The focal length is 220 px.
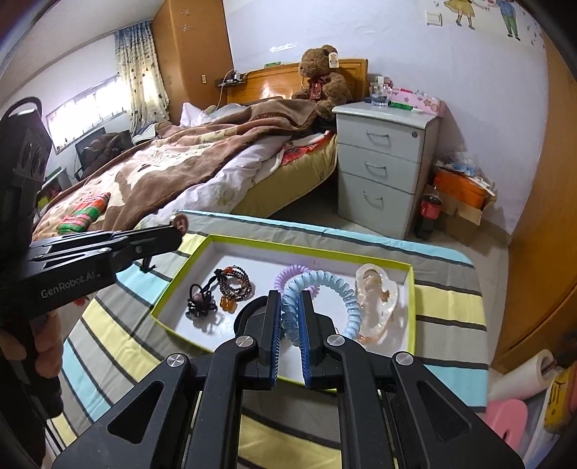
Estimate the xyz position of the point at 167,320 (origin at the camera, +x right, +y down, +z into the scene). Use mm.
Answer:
(-150, 98, 237)

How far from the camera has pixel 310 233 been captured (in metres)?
0.340

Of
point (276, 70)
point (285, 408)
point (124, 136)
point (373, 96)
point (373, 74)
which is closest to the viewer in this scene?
point (285, 408)

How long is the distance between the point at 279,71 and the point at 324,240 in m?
1.627

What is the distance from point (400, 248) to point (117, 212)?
0.847 m

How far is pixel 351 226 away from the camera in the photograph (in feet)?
3.647

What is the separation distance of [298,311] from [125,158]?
1982mm

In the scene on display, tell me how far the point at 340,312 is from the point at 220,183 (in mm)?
552

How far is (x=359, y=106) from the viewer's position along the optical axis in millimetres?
807

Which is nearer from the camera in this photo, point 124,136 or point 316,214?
point 316,214

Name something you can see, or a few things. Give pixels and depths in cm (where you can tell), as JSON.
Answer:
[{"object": "black hair tie", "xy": [200, 305]}, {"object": "beaded bracelet", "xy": [236, 283]}, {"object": "lime-green tray", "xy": [411, 307], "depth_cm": 19.6}, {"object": "pale blue coil hair tie", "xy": [335, 289]}, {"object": "gold charm", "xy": [179, 224], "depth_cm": 16.0}, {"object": "lilac spiral band", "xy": [285, 275]}]

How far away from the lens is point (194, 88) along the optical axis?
1.590m

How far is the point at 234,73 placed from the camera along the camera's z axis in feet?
5.137

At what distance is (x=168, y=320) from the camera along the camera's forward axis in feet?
0.781

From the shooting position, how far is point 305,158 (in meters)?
0.889

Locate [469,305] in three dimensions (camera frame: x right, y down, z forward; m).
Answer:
(0.234, 0.081, 0.205)

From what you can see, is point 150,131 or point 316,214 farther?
point 150,131

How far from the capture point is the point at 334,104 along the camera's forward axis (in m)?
0.880
